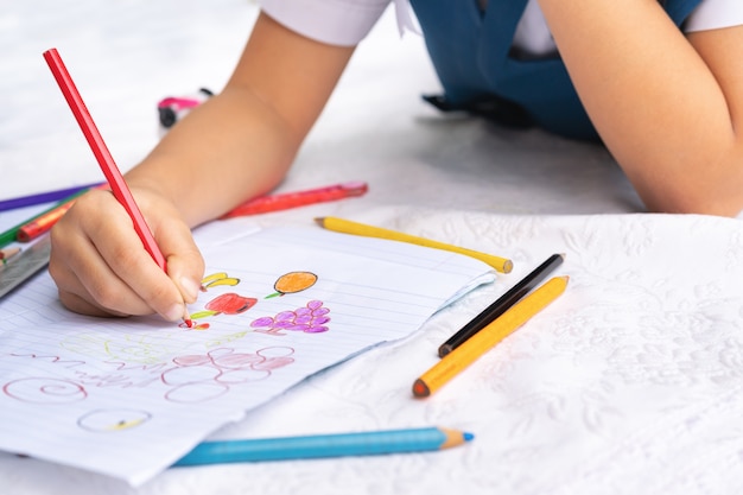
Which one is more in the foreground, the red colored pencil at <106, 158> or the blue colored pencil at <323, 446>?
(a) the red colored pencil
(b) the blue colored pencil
b
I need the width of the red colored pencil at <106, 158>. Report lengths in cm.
0.7 cm
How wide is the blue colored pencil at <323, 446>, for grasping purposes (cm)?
0.9 cm
